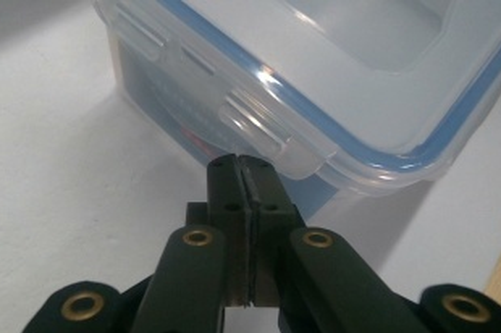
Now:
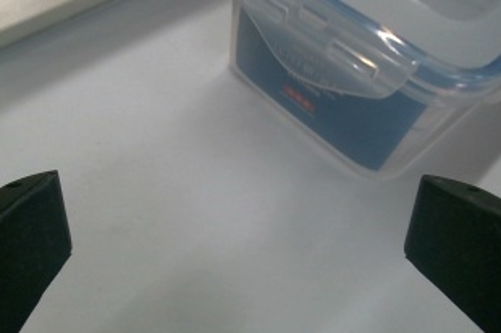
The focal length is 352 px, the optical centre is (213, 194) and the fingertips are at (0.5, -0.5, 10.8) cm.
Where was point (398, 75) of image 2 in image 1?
[312, 154]
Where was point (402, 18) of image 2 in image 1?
[311, 67]
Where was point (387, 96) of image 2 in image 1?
[301, 178]
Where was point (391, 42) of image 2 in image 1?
[300, 112]
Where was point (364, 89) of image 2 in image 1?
[271, 160]
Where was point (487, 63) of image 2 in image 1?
[419, 142]
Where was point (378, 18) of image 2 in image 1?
[283, 72]
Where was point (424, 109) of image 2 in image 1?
[337, 191]
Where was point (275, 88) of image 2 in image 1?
[171, 126]
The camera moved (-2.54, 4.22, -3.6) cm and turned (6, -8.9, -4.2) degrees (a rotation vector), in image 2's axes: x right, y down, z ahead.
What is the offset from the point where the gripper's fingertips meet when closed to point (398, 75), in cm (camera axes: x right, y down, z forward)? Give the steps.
In image 1: (312, 154)
Lens distortion: small
Without the rotation = (312, 154) rotated by (-6, 8.9, 4.2) degrees = (375, 200)
Parallax in y = 200 − 75 = 125 px
Pixels from centre = 200 − 194 = 6 px
Depth = (focal length × move down − pixels from centre × move ahead) / parallax = (352 × 4.22 − 6 × (-3.6)) / 125 = (1485.44 − (-21.6)) / 125 = 1507.04 / 125 = 12.1 cm
Right of the camera = (x − centre x) × depth / focal length = (398 − 213) × 12.1 / 352 = 6.4 cm
Down from the camera = (y − centre y) × depth / focal length = (75 − 194) × 12.1 / 352 = -4.1 cm
Offset = (right, down, depth) − fingertips = (6.4, -4.1, 12.1) − (0.5, -0.5, 10.8) = (5.9, -3.6, 1.3) cm
Between the fingers? no
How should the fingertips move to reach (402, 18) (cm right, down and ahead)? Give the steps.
In image 1: (311, 67)
Lens distortion: small
Without the rotation = (311, 67) rotated by (-6, 8.9, 4.2) degrees = (377, 111)
Parallax in y = 111 − 18 = 93 px
Pixels from centre = 111 − 194 = -83 px
Depth = (focal length × move down − pixels from centre × move ahead) / parallax = (352 × 4.22 − (-83) × (-3.6)) / 93 = (1485.44 − 298.8) / 93 = 1186.64 / 93 = 12.8 cm
Right of the camera = (x − centre x) × depth / focal length = (402 − 213) × 12.8 / 352 = 6.9 cm
Down from the camera = (y − centre y) × depth / focal length = (18 − 194) × 12.8 / 352 = -6.4 cm
Offset = (right, down, depth) − fingertips = (6.9, -6.4, 12.8) − (0.5, -0.5, 10.8) = (6.4, -5.9, 2.0) cm
Between the fingers? no
